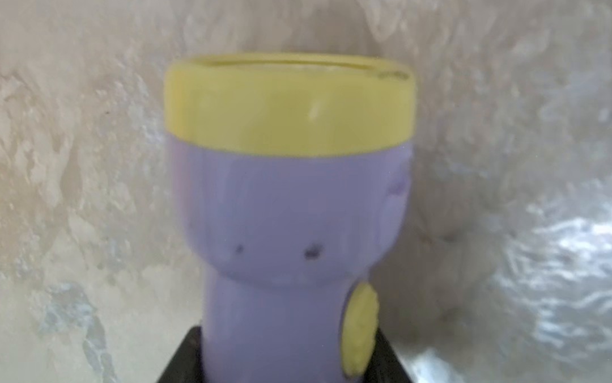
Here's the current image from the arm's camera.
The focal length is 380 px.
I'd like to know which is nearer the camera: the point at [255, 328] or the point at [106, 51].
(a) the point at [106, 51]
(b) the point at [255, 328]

(b) the point at [255, 328]

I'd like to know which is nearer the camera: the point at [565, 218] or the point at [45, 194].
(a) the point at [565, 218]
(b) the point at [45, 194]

(a) the point at [565, 218]

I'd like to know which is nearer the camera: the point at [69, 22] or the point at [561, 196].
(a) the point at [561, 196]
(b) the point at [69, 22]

(a) the point at [561, 196]

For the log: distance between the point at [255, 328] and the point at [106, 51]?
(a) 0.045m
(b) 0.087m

(b) 0.087m

